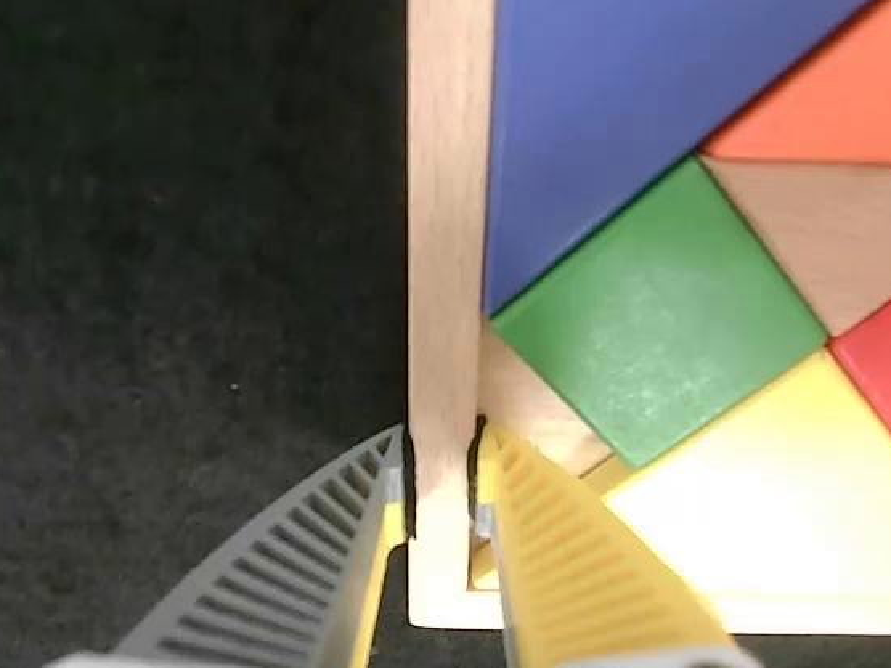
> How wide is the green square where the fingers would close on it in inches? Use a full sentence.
To fit around the green square, the fingers should spread 1.3 inches.
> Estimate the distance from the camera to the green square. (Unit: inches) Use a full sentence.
The distance between the lens and the green square is 4.0 inches.
